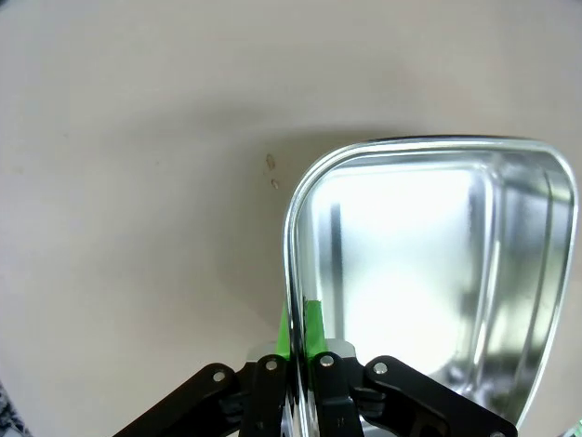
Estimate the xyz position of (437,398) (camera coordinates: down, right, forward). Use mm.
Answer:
(51, 42, 80)

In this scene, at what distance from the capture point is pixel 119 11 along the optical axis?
182 millimetres

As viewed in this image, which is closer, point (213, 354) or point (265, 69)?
point (265, 69)

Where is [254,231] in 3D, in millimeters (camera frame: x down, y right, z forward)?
(9, -24, 221)

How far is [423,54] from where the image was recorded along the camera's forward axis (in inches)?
8.10

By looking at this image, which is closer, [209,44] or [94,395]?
[209,44]

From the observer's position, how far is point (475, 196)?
0.20m

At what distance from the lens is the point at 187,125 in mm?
204

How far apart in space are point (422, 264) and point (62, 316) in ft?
0.91

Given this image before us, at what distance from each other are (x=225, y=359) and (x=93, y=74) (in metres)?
0.23

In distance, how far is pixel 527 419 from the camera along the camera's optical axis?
295mm

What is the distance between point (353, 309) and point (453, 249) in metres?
0.08

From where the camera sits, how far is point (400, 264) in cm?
21.2

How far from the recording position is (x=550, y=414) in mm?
301

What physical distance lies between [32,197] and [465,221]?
0.32 m

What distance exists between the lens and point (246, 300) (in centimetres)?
23.1

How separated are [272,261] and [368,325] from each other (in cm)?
8.0

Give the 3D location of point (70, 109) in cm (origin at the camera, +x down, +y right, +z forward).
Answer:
(-7.7, -15.5, 19.3)

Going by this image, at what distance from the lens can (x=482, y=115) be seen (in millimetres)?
218

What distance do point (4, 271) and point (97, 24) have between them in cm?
21.3

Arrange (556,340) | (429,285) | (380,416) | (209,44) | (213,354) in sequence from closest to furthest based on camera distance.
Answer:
(380,416) → (209,44) → (429,285) → (213,354) → (556,340)

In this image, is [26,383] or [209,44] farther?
[26,383]

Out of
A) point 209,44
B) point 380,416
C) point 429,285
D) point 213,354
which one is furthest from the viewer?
point 213,354
